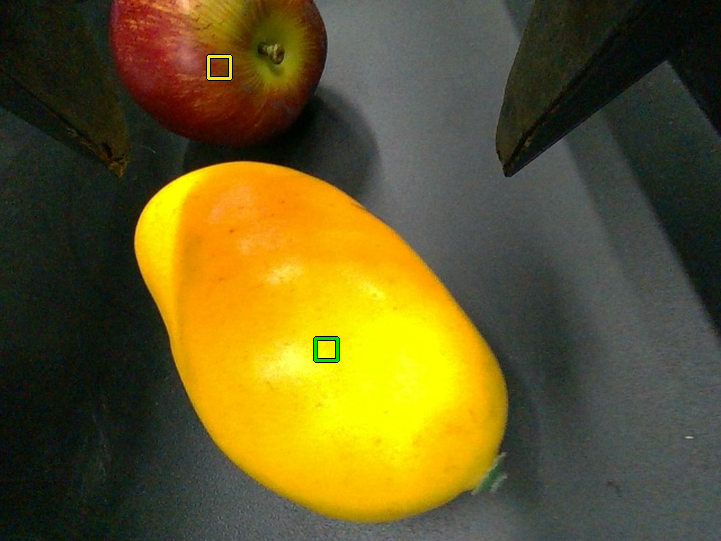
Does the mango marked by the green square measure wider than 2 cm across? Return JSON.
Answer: {"answer": true}
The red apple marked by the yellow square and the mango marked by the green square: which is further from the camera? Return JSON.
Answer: {"answer": "red apple"}
